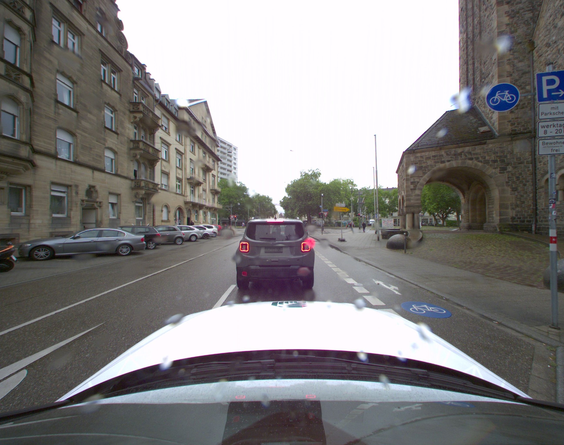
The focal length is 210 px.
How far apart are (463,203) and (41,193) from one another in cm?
3210

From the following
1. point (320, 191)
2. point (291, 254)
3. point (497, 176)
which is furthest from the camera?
point (320, 191)

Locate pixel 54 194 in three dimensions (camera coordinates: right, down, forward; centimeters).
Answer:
(-1472, -167, 1341)

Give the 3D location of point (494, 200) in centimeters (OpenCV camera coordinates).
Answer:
(1445, -143, 1463)

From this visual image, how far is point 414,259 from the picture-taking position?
328 inches

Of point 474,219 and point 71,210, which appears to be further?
point 474,219

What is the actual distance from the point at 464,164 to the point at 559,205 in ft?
16.8

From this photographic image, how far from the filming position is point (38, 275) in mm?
6775

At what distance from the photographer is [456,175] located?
17.9 meters

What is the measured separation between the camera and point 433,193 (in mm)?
56983

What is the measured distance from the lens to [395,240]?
36.7 ft

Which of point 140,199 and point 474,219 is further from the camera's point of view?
point 140,199

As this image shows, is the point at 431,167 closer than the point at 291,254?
No

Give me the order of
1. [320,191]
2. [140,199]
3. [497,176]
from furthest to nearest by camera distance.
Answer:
[320,191] → [140,199] → [497,176]

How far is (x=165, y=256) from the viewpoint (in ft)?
34.8

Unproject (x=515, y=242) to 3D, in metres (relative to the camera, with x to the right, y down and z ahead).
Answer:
(11.58, 1.06, 10.67)

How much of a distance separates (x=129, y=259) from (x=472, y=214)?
25295 millimetres

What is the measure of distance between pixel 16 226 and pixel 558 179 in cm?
2960

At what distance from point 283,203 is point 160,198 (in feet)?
172

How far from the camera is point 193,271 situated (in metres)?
7.07

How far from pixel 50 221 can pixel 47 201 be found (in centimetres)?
121

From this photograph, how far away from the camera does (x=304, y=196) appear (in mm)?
71788

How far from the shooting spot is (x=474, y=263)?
726 cm
